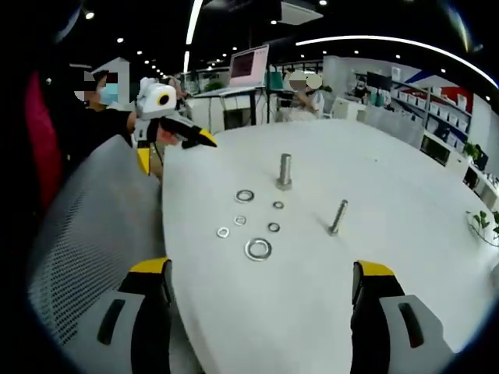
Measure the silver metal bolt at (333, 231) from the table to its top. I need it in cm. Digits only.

7

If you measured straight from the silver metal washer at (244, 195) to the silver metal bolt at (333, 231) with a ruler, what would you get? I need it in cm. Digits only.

17

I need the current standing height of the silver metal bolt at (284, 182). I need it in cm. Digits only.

7

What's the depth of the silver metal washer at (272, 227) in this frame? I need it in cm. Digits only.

25

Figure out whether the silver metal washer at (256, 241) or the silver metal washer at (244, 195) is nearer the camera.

silver metal washer at (256, 241)

